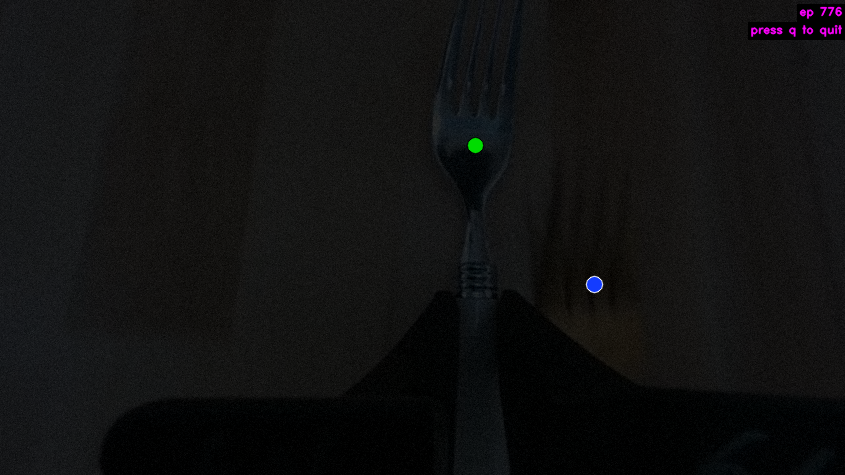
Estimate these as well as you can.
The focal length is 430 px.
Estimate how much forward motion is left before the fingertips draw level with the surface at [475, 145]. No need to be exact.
34 mm.
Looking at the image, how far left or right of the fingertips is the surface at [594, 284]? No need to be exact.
Right: 36 mm.
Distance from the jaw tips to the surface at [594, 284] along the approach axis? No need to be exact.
12 mm.
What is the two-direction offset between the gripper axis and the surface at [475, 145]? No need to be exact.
Right: 3 mm, up: 36 mm.
